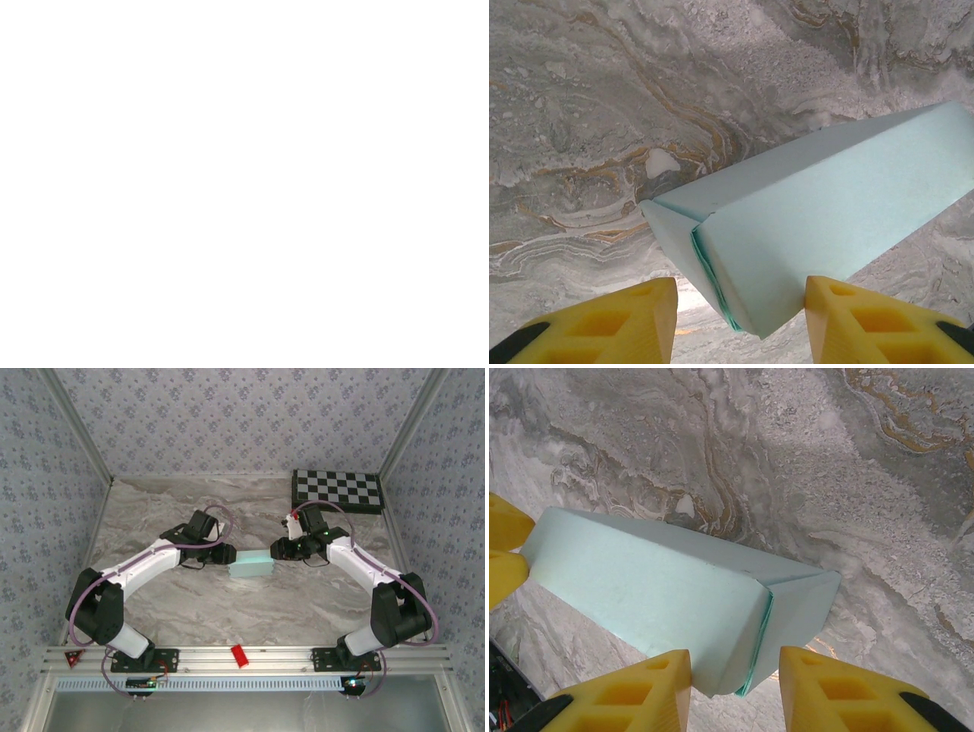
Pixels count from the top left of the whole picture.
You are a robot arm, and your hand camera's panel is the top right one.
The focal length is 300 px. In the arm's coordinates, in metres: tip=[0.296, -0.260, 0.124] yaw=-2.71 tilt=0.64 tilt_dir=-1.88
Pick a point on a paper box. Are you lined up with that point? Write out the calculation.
Paper box: pixel (830, 204)
Going straight down, the gripper lands at: (739, 294)
Gap right in the picture ≈ 0.037 m
Gap up in the picture ≈ 0.027 m
Picture right, in the arm's axes = (cos(yaw), sin(yaw)) = (cos(-2.71), sin(-2.71)) = (-0.908, -0.418)
Picture up, in the arm's axes = (-sin(yaw), cos(yaw)) = (0.418, -0.908)
Move = gap right × picture right + gap up × picture up = 0.037 × (-0.908, -0.418) + 0.027 × (0.418, -0.908) = (-0.022, -0.040) m
Target = tip + move = (0.296, -0.260) + (-0.022, -0.040) = (0.274, -0.300) m
Distance to move = √((-0.022)² + (-0.040)²) = 0.046 m
Lined up (within 0.02 m)? 0.046 ≥ 0.02, so no
